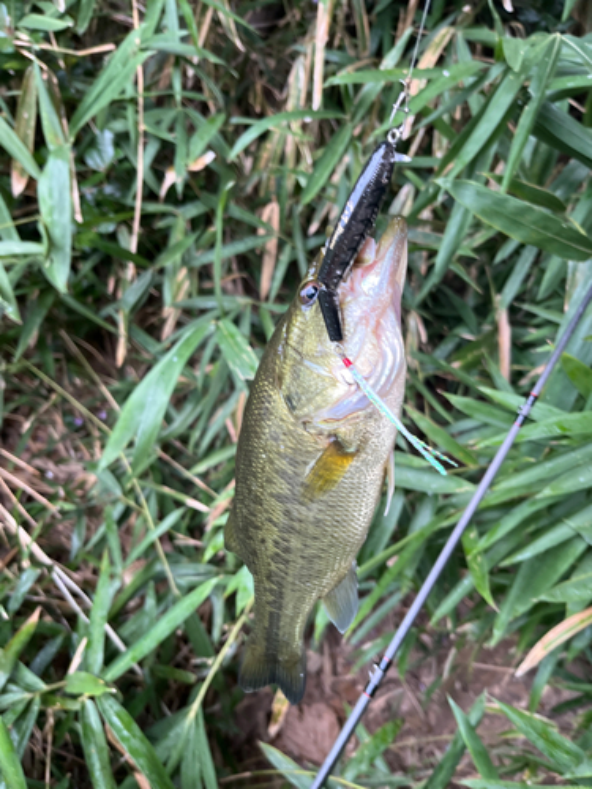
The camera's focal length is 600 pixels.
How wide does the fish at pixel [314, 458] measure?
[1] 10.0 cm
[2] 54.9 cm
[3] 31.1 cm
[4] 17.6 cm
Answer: [1] 10.0 cm
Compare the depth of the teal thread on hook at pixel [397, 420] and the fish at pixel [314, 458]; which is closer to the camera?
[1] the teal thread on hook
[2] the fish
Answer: [1] the teal thread on hook
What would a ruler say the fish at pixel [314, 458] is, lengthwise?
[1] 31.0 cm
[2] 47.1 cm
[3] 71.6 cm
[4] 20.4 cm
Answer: [1] 31.0 cm
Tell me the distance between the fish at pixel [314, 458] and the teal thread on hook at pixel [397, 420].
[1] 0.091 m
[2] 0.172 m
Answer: [1] 0.091 m
